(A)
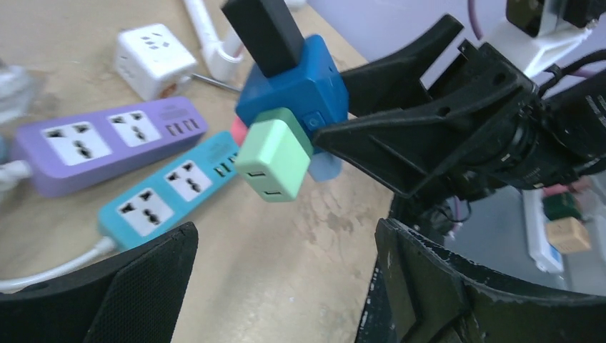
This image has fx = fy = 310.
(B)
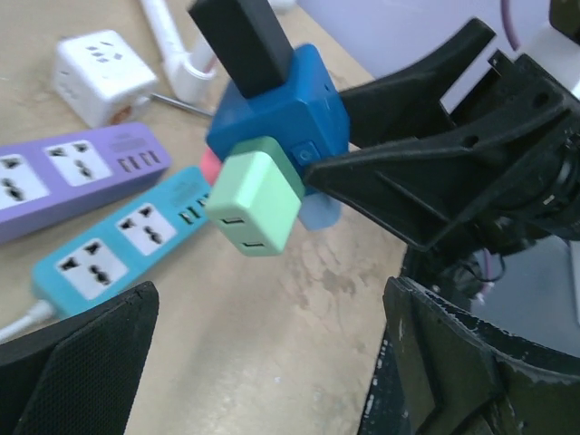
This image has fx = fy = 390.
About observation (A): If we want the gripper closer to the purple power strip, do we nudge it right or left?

left

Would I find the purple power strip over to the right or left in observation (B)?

left

